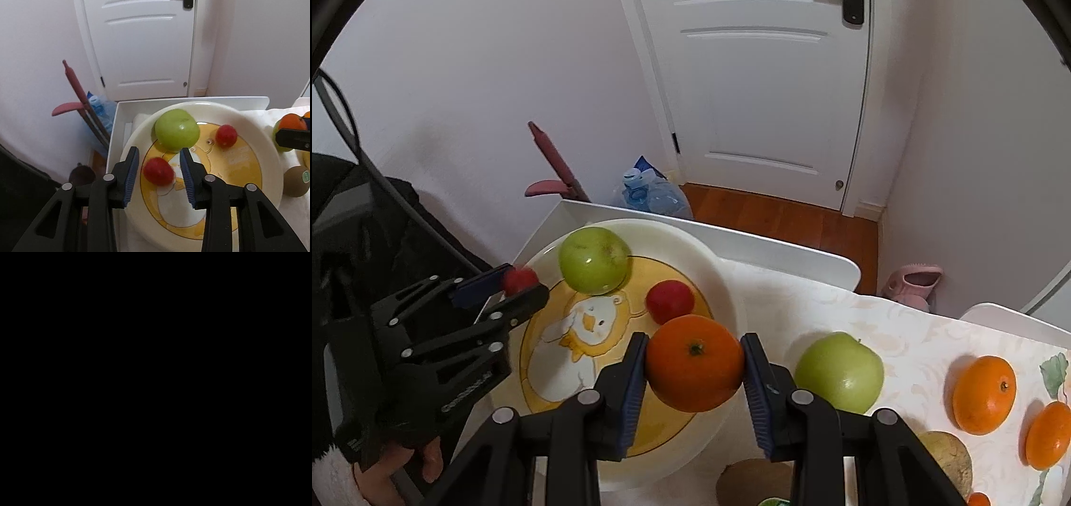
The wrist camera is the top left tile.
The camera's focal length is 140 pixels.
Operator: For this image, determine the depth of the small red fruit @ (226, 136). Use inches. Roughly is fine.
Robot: 6 in
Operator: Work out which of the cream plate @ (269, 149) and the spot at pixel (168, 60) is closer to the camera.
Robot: the cream plate @ (269, 149)
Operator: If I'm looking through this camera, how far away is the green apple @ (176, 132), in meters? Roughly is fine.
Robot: 0.15 m
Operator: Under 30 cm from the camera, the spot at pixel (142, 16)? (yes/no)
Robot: no
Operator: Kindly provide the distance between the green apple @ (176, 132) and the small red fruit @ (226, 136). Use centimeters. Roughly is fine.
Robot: 7 cm
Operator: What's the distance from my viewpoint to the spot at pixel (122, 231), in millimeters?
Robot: 120 mm
